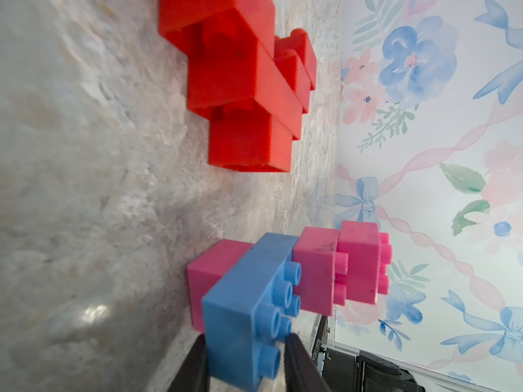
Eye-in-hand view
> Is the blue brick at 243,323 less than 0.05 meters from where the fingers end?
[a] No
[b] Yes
[b] Yes
